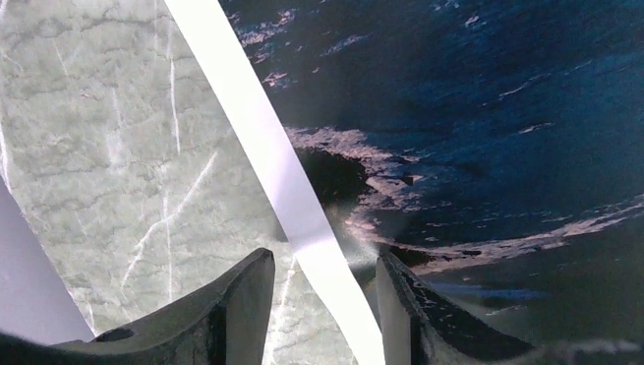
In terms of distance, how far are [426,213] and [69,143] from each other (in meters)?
0.14

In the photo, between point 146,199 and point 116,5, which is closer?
point 116,5

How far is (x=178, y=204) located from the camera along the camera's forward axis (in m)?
0.16

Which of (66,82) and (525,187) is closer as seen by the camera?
(525,187)

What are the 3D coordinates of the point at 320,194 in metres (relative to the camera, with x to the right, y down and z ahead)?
(0.000, 0.004, 0.141)

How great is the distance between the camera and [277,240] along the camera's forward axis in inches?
6.25

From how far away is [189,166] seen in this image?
154mm

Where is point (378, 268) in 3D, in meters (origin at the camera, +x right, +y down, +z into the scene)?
(0.019, 0.028, 0.138)

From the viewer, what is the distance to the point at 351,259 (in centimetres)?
15.0

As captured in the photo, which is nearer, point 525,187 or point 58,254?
point 525,187

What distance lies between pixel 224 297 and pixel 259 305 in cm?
2.5

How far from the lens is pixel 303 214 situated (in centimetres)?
14.9

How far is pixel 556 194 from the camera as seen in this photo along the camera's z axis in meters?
0.12

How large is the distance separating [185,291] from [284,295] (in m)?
0.05

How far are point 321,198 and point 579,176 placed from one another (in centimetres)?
7.7

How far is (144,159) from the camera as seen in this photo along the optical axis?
0.16 meters

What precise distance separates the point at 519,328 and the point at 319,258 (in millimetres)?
76

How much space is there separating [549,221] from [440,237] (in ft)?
0.10

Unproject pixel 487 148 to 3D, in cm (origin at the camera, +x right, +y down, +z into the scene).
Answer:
(4.6, -1.0, 11.7)

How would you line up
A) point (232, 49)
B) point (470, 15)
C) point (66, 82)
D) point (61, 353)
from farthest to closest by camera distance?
point (66, 82)
point (232, 49)
point (470, 15)
point (61, 353)

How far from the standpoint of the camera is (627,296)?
12.7 cm

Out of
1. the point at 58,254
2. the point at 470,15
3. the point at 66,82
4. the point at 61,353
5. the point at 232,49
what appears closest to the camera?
the point at 61,353

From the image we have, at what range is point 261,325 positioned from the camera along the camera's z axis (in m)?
0.12
